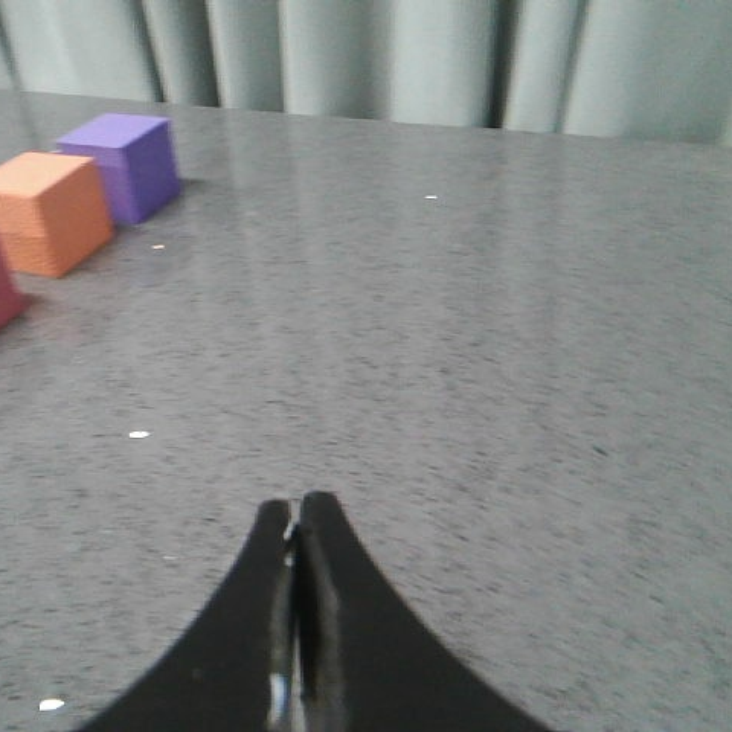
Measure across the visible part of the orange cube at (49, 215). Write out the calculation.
Physical span: about 8.4 cm
Edges: (17, 157), (77, 264)
Span in the image = sqrt((77 - 17)^2 + (264 - 157)^2) = 123 px
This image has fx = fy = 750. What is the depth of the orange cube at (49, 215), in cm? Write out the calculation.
Distance = focal length * physical span / span in the image = 750 * 8.4 / 123 = 51.2 cm
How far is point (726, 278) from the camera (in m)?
0.422
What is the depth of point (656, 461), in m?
0.319
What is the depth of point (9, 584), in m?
0.303
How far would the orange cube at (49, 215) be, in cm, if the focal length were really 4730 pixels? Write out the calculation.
Distance = focal length * physical span / span in the image = 4730 * 8.4 / 123 = 323.0 cm
